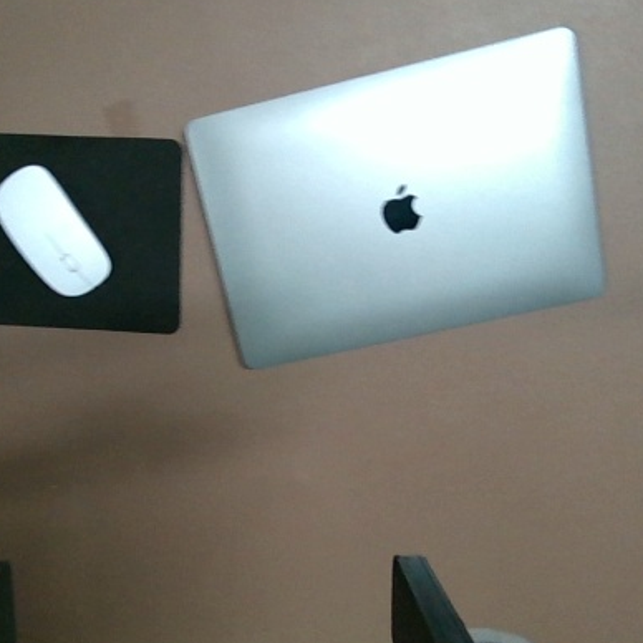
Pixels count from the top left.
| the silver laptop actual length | 304 millimetres |
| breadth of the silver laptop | 209 millimetres |
